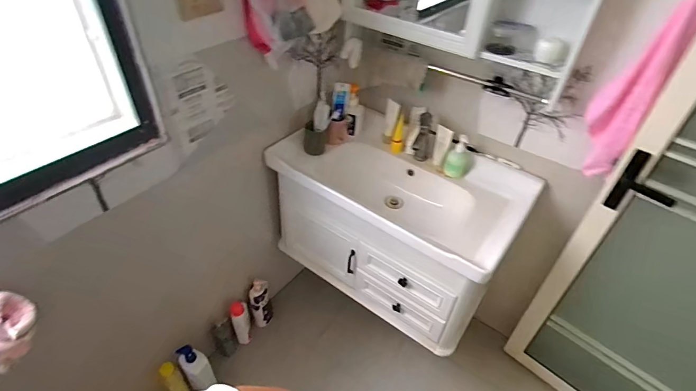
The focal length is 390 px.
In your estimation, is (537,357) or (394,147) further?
(537,357)

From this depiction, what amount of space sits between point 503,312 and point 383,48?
1154 mm

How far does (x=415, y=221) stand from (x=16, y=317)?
3.514 feet

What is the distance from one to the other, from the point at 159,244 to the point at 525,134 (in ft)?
4.008

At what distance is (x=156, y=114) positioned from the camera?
0.950m

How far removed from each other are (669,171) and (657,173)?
0.076 feet

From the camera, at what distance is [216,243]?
1430mm

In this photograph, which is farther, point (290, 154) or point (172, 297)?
point (172, 297)

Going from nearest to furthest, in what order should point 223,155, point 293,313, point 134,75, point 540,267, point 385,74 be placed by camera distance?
point 134,75 < point 223,155 < point 385,74 < point 540,267 < point 293,313

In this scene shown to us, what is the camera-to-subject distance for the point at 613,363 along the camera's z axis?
4.693ft

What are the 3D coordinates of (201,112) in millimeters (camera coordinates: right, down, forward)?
(-394, -223, 1038)

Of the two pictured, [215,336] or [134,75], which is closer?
[134,75]

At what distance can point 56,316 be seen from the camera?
113.9cm

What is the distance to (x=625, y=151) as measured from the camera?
0.964 m

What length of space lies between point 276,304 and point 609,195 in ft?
4.359

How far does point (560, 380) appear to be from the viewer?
4.980ft

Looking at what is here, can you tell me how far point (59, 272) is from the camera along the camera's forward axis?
1040 mm

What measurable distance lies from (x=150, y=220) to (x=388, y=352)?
1.052 meters

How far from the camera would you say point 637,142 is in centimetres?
94.0

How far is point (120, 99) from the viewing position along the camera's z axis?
1.102 meters

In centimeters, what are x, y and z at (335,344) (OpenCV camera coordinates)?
(-5.6, 64.7, 166.8)

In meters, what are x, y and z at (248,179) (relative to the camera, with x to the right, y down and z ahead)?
(-0.352, -0.057, 1.361)

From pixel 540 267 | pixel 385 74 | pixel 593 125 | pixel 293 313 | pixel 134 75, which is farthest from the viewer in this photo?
pixel 293 313
